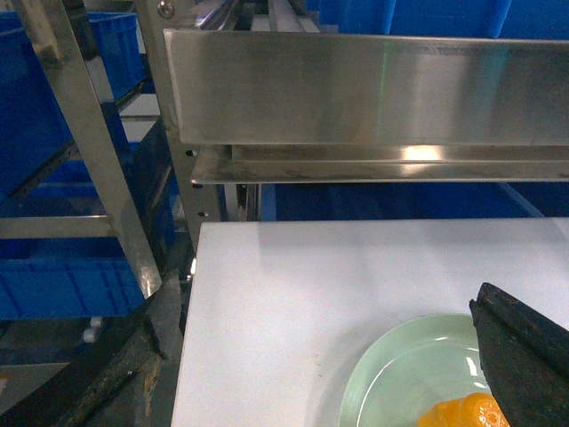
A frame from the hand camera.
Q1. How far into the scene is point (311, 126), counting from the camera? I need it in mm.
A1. 241

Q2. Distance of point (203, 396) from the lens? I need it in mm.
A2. 239

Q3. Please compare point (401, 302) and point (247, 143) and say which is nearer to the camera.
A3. point (247, 143)

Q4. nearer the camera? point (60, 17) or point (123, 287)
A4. point (60, 17)

